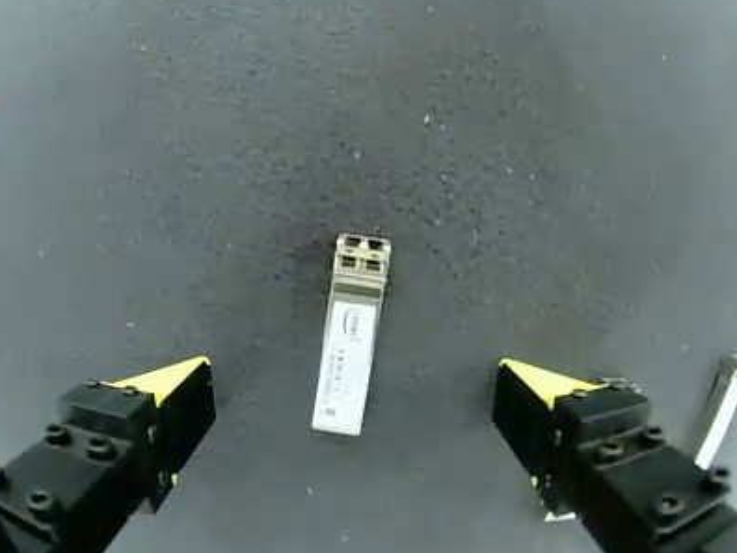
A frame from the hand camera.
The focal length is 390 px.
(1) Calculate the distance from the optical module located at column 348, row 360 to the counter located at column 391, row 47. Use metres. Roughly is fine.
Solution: 0.09 m
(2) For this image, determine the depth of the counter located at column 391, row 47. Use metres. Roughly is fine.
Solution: 0.10 m
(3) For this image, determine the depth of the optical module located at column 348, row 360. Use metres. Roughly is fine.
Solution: 0.11 m
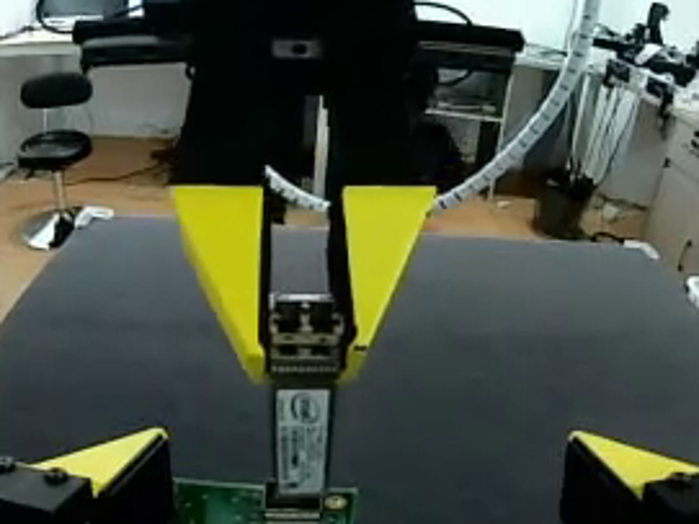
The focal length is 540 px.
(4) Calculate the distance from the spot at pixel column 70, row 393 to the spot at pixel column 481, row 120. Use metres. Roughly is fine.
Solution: 2.42 m
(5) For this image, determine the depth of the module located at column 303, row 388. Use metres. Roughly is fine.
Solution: 0.11 m
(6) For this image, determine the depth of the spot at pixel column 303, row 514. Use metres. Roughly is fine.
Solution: 0.13 m
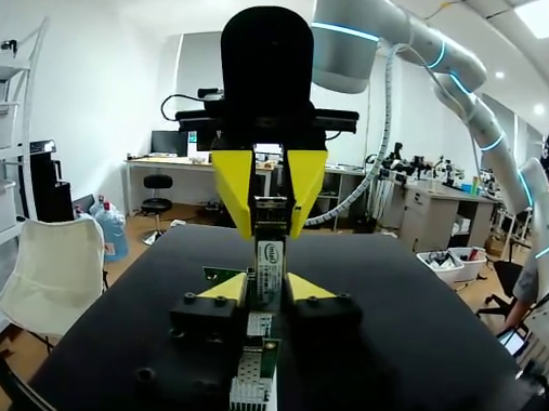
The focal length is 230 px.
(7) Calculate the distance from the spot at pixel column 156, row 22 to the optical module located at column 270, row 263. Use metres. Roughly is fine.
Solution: 3.37 m
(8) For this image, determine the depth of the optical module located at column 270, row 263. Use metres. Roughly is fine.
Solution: 0.10 m
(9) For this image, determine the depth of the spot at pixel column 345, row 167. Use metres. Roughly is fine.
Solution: 2.65 m
